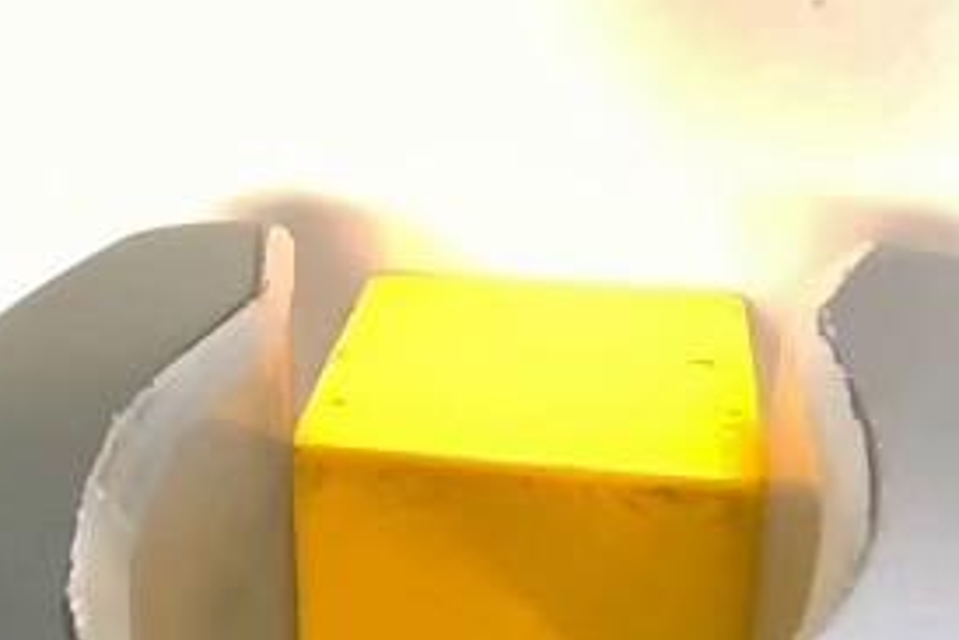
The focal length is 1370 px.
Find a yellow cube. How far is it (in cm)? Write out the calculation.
Position in the image: (523, 452)
Opposite edges: (295, 526), (757, 526)
Span in the image = 757 - 295 = 462 px
Real span: about 3.8 cm
Distance = focal length * real span / span in the image = 1370 * 3.8 / 462 = 11.3 cm
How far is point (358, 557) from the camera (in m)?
0.118
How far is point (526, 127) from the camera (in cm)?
14.4
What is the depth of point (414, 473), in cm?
11.4
